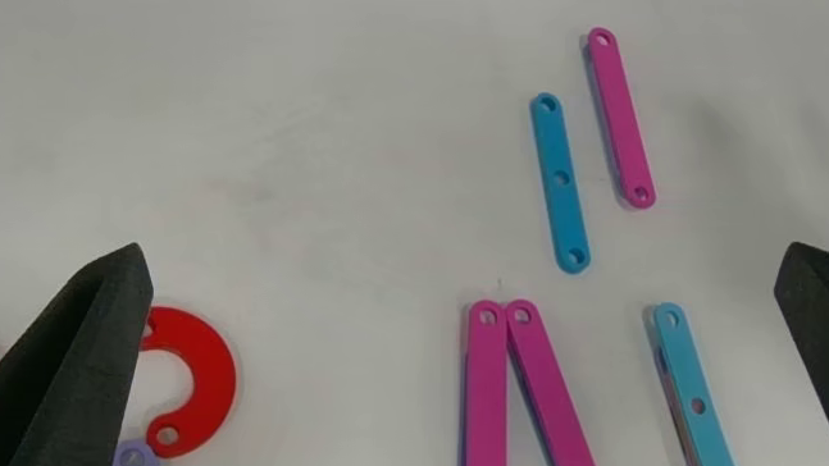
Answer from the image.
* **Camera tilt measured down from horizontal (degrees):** 56°
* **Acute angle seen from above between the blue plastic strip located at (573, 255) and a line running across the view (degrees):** 84°
